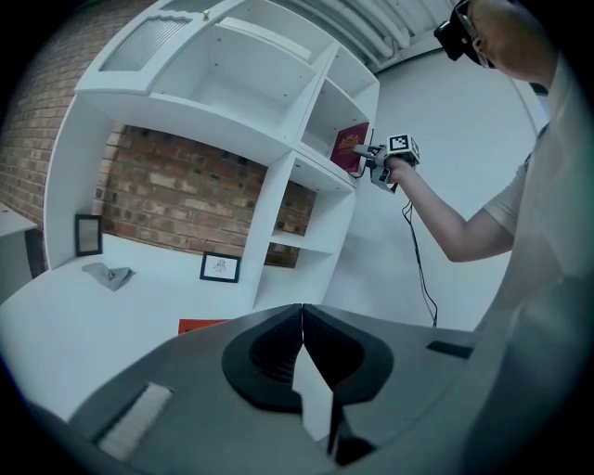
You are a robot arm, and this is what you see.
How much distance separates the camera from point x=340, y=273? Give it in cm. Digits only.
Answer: 90.0
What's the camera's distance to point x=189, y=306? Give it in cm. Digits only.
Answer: 32.2
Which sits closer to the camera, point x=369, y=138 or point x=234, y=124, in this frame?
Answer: point x=234, y=124
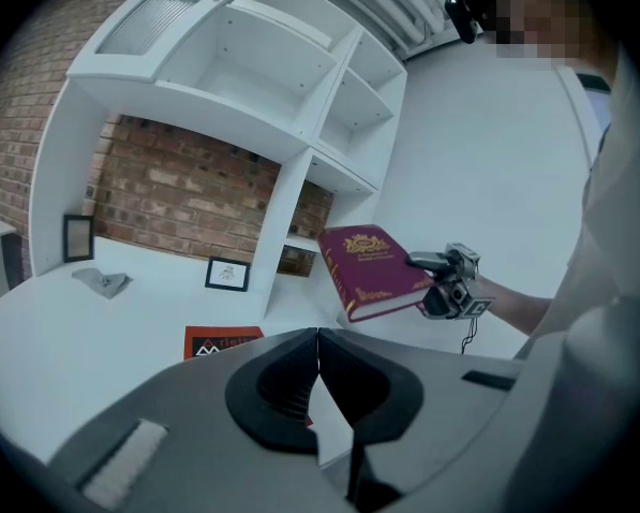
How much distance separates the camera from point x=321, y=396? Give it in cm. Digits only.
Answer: 27.5
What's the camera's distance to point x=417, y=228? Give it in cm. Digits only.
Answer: 71.7
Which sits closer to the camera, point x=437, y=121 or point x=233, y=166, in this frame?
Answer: point x=233, y=166
